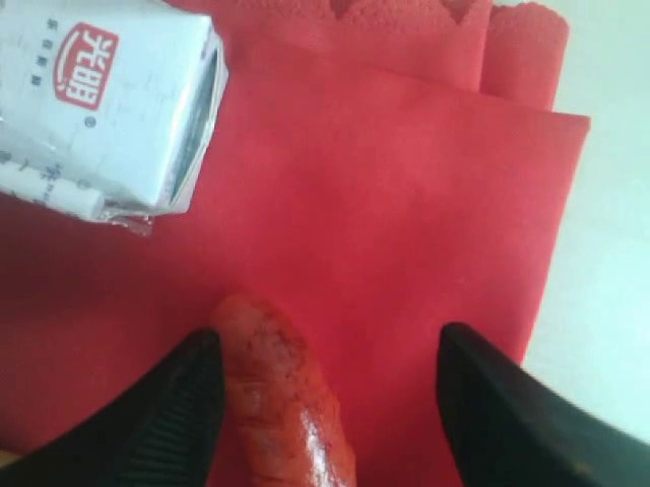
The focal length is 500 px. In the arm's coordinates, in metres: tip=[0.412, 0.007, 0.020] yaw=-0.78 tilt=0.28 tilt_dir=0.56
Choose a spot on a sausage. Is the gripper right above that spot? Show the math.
Sausage: pixel (284, 406)
Going straight down, the gripper lands at: (320, 328)
Gap right in the picture ≈ -0.011 m
Gap up in the picture ≈ -0.015 m
Picture right, in the arm's axes = (cos(yaw), sin(yaw)) = (cos(-0.78), sin(-0.78)) = (0.711, -0.703)
Picture up, in the arm's axes = (-sin(yaw), cos(yaw)) = (0.703, 0.711)
Move = gap right × picture right + gap up × picture up = -0.011 × (0.711, -0.703) + (-0.015) × (0.703, 0.711) = (-0.018, -0.003) m
Target = tip + move = (0.412, 0.007) + (-0.018, -0.003) = (0.394, 0.004) m
Length of the move = √((-0.018)² + (-0.003)²) = 0.018 m
Lined up (within 0.02 m)? 0.018 < 0.02, so yes
